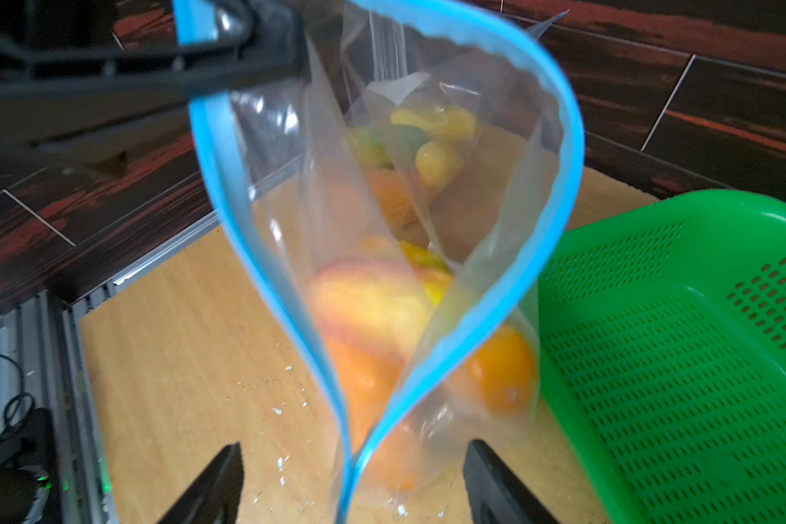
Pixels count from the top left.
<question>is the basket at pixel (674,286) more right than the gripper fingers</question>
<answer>Yes</answer>
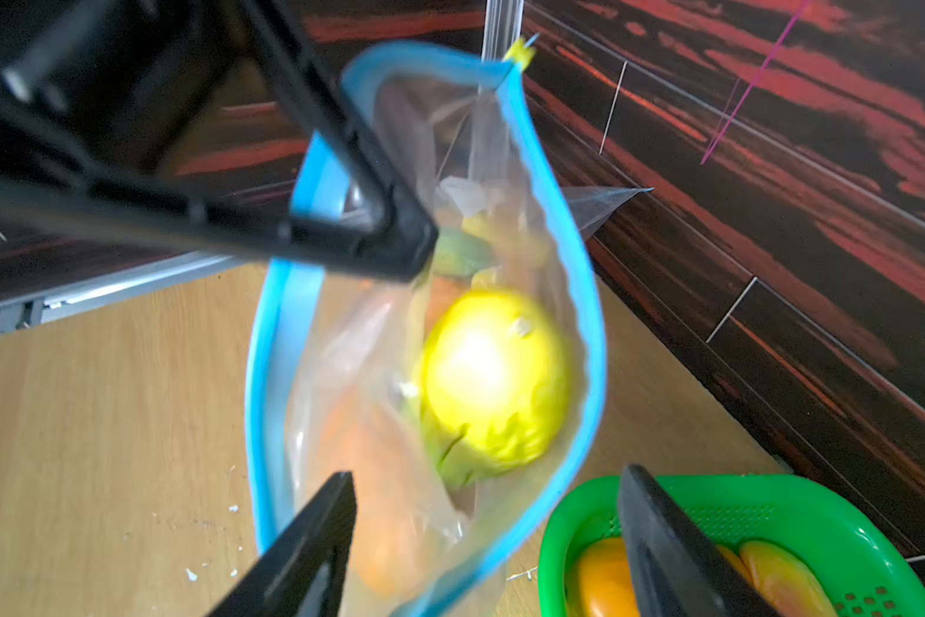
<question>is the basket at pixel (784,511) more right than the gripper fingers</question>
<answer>Yes</answer>
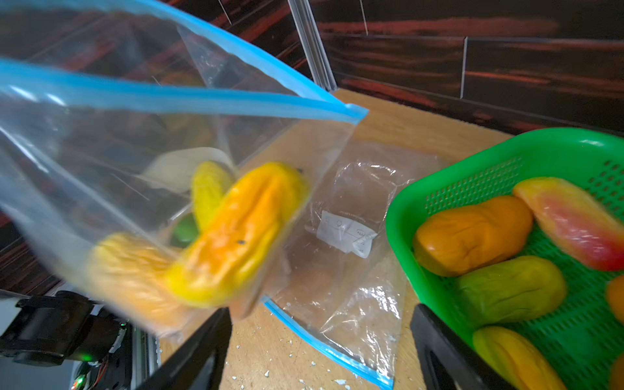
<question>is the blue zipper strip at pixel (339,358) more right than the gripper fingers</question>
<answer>Yes</answer>
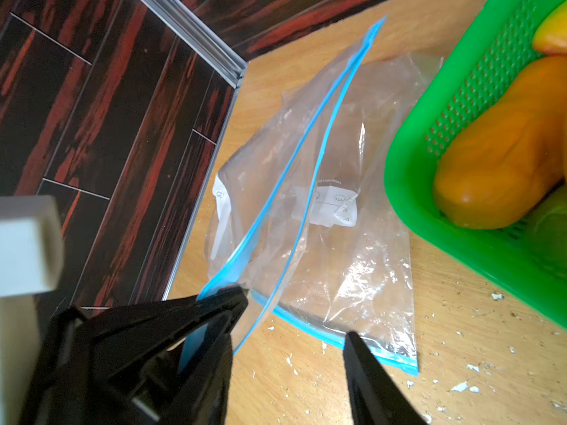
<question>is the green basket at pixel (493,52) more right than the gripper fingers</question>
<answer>Yes</answer>
